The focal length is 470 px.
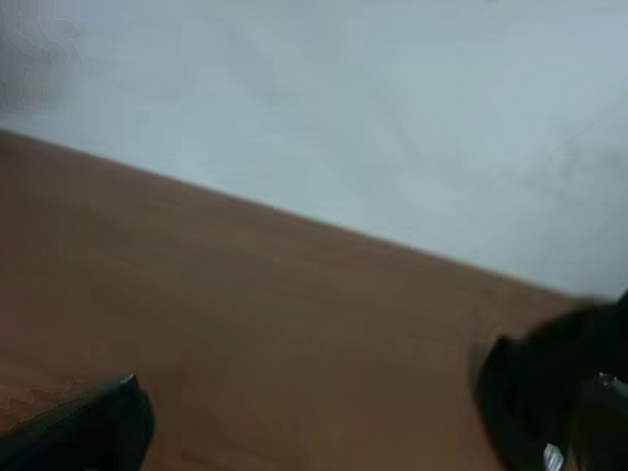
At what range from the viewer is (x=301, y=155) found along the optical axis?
630 millimetres

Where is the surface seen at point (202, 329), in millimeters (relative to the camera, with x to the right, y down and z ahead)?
(-96, 82, 415)

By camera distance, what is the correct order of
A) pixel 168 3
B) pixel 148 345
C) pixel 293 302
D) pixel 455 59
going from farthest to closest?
pixel 168 3 → pixel 455 59 → pixel 293 302 → pixel 148 345

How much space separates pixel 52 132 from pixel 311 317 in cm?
52.6

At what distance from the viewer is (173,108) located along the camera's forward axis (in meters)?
0.66

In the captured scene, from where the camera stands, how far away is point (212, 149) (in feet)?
2.18

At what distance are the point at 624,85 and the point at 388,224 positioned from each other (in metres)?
0.33

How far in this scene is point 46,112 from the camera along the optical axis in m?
0.72

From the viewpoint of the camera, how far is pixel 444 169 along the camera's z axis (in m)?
0.58

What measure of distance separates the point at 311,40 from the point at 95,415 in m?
0.56

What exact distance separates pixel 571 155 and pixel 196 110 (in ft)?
1.61

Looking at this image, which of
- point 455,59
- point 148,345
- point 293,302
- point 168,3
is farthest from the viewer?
point 168,3

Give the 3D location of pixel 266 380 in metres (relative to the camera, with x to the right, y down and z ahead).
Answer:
(-0.037, 0.114, 0.375)

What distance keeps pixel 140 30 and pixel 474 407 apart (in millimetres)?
601

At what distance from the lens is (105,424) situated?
8.5cm

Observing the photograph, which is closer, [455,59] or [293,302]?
[293,302]

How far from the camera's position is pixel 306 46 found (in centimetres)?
57.4

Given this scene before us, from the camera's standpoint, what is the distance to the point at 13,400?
324 millimetres

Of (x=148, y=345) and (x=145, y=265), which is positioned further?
(x=145, y=265)

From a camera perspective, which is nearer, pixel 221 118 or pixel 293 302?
pixel 293 302

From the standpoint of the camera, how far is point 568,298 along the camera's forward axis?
0.58m

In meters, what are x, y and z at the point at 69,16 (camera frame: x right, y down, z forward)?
(-0.325, -0.293, 0.648)

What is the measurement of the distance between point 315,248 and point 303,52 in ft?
0.80
